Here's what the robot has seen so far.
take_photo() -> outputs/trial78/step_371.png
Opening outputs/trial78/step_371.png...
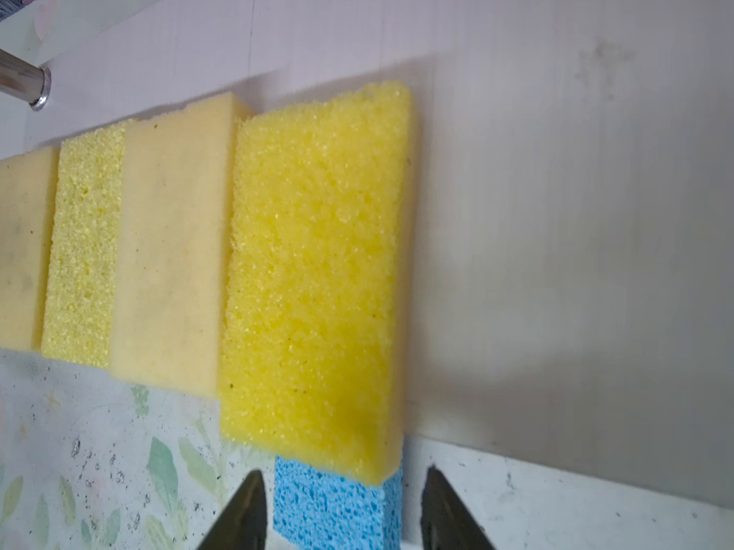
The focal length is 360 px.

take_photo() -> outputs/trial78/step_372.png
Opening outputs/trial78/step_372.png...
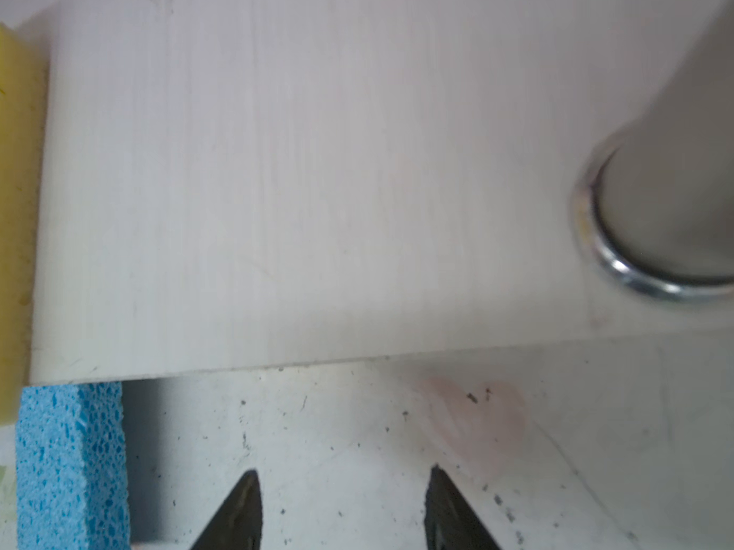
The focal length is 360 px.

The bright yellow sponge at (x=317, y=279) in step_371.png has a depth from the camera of five inches.
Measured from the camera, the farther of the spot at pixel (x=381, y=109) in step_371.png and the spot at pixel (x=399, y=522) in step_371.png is the spot at pixel (x=399, y=522) in step_371.png.
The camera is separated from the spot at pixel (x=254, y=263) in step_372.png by three inches.
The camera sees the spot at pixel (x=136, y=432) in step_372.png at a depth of six inches.
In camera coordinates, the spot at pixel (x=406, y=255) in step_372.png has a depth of three inches.
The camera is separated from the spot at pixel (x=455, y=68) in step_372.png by three inches.
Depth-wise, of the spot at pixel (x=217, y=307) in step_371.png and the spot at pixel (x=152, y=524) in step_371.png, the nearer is the spot at pixel (x=217, y=307) in step_371.png.
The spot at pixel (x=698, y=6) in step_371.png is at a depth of four inches.
